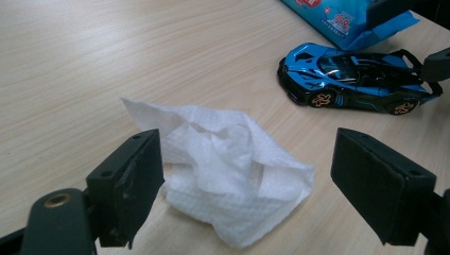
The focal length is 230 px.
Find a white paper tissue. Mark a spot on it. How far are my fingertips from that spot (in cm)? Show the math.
Where the fingertips would meet: at (244, 143), depth ≈ 11.4 cm
White paper tissue: at (238, 183), depth ≈ 12.1 cm
Forward = object depth - fingertip depth = 12.1 - 11.4 = 0.7 cm
Right of the fingertips ≈ -0.3 cm
Down from the fingertips ≈ 2.2 cm
Straight-line distance = √(forward² + right² + down²) = √(0.7² + (-0.3)² + 2.2²) = 2.3 cm
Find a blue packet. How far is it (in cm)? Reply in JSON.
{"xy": [336, 17], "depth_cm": 27.3}
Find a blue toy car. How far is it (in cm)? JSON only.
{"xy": [330, 77], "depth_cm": 21.0}
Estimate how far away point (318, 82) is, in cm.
20.5
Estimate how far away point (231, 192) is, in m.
0.118
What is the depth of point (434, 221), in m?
0.061
